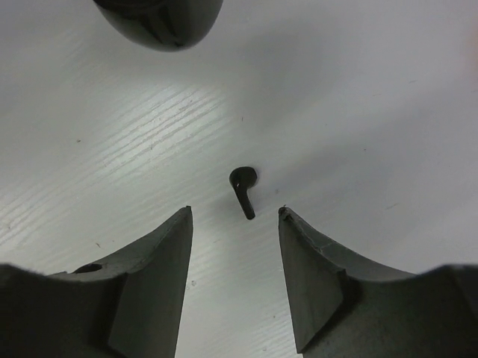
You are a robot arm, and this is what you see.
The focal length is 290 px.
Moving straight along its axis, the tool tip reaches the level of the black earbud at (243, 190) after 22mm.
